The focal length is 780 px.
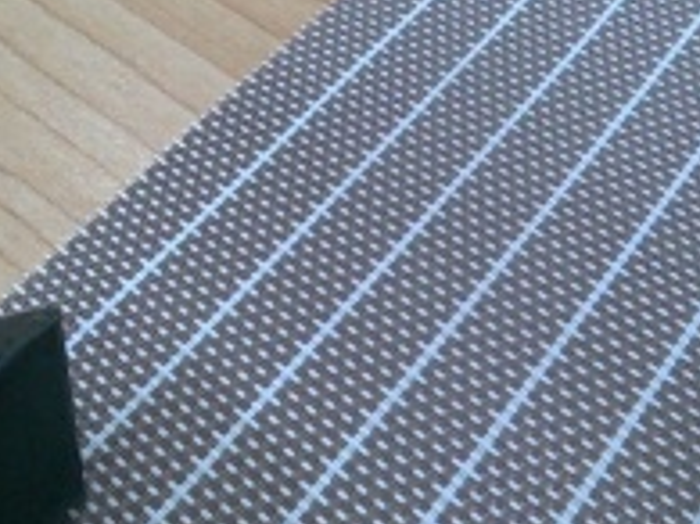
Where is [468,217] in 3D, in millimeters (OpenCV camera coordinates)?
(17, -6, 111)

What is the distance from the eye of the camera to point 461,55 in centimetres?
12.6

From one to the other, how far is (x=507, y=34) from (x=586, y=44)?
13mm

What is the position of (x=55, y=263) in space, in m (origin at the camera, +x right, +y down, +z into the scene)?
(-0.041, 0.000, 0.111)

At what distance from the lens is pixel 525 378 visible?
9.9cm

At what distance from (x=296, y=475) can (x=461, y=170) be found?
0.165 ft

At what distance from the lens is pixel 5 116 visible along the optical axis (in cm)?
12.5

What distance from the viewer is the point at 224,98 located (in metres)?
0.125

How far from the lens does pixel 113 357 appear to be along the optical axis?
104mm

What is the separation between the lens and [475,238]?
11.0 centimetres

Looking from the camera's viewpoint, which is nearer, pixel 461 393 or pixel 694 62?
pixel 461 393

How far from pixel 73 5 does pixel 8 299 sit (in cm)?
5.6

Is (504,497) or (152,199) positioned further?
(152,199)

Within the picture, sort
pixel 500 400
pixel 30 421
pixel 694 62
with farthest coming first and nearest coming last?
pixel 694 62
pixel 500 400
pixel 30 421

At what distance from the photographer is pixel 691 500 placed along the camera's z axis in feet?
0.296

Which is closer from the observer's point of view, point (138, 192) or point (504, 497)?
point (504, 497)

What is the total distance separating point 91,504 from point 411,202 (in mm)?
58

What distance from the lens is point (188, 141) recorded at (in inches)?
4.75

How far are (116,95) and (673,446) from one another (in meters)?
0.096

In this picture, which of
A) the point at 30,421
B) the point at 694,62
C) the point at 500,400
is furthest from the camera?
the point at 694,62

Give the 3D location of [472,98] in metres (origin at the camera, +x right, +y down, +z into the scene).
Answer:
(0.019, -0.025, 0.122)

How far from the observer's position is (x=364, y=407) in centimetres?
9.8

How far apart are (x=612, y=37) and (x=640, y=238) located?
0.125 ft
